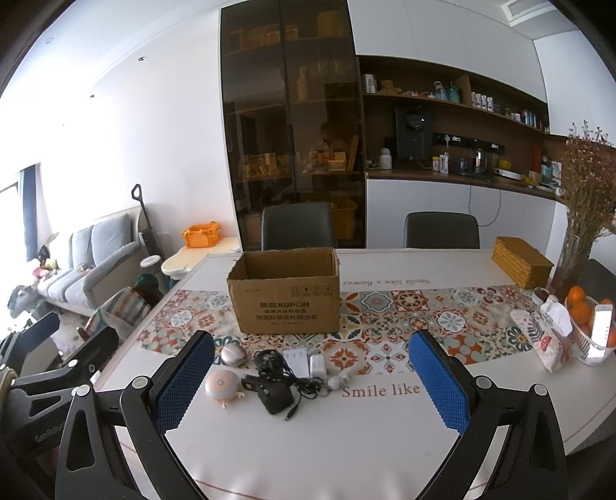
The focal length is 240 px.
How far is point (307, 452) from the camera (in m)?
0.282
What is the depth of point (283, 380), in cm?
36.1
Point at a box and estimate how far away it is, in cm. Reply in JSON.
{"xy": [279, 290], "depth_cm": 46.7}
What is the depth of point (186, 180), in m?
1.765
